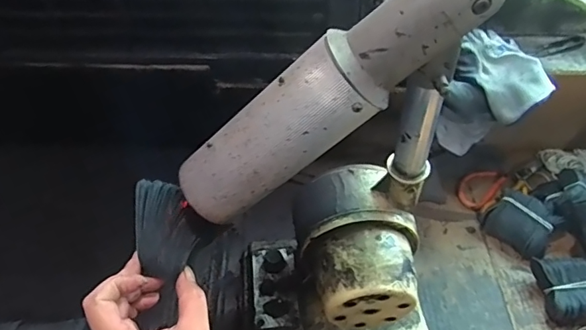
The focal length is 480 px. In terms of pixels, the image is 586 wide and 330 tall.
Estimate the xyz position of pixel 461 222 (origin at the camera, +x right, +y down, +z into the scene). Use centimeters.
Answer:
(24.9, 8.6, 70.8)

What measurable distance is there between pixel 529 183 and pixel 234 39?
19.95 inches

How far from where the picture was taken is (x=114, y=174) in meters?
0.69

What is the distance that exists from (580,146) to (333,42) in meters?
0.66

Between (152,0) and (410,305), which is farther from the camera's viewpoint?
(152,0)

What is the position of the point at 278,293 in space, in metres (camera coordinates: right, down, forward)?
(-0.017, 0.149, 0.558)

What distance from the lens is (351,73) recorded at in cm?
30.1

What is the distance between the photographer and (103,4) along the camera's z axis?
0.61 m

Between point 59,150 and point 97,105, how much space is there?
0.10m

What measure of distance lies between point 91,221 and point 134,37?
262 millimetres

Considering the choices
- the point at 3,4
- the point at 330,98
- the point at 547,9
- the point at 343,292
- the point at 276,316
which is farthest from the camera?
the point at 547,9

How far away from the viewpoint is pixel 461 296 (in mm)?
634

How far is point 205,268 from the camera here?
0.65 metres

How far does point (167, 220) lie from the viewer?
0.39 m

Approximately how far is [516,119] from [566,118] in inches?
9.14

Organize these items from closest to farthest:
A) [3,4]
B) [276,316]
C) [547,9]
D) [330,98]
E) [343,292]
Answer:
[330,98] → [343,292] → [276,316] → [3,4] → [547,9]

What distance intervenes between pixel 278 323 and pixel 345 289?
126mm

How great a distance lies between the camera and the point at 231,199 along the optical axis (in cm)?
36.8

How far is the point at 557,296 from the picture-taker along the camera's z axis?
2.006ft

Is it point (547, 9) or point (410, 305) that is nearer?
point (410, 305)

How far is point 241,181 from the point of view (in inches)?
14.03

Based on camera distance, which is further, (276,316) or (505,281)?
(505,281)

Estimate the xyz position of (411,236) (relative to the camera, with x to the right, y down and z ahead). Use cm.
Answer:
(12.0, 7.3, 48.9)
